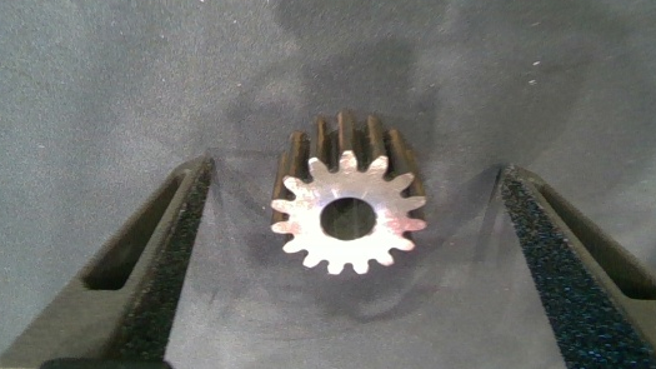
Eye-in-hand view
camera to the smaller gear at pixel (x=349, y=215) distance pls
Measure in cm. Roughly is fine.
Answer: 11
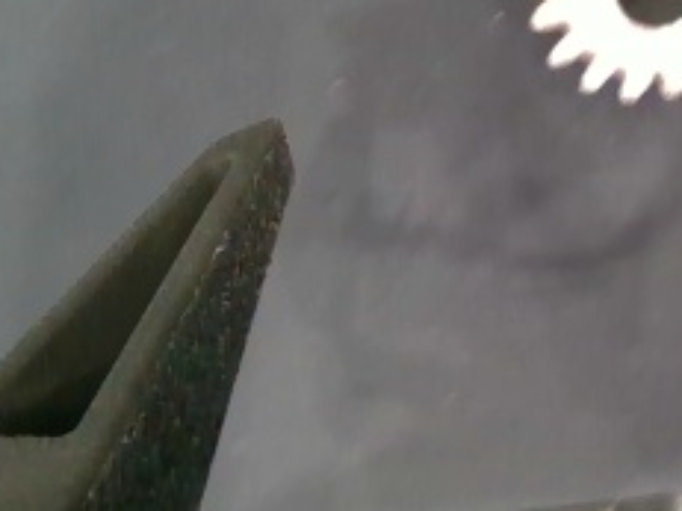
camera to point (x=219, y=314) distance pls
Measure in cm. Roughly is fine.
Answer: 10
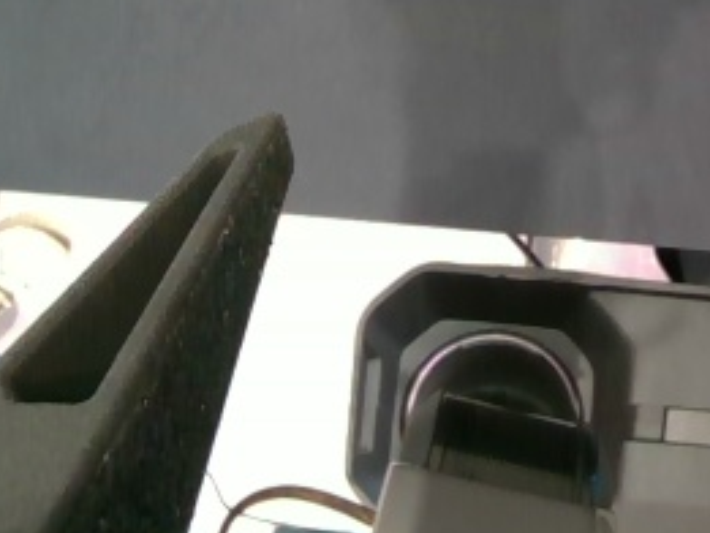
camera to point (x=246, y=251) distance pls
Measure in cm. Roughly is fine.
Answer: 11
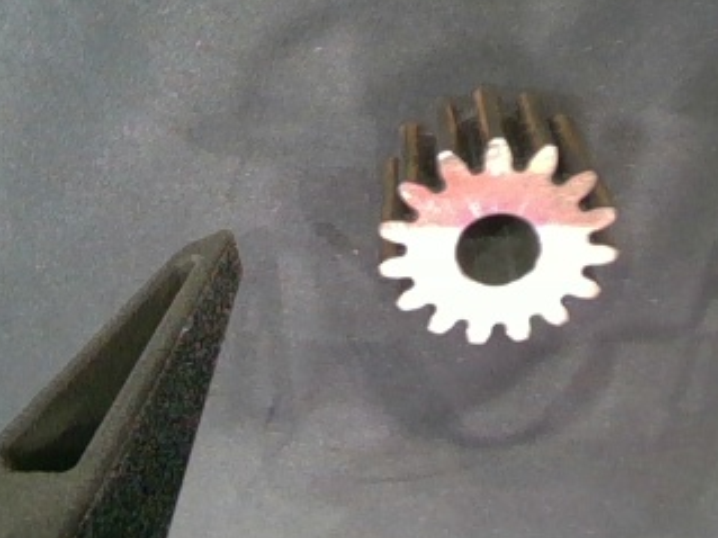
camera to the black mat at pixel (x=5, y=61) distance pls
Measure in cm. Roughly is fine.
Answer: 14
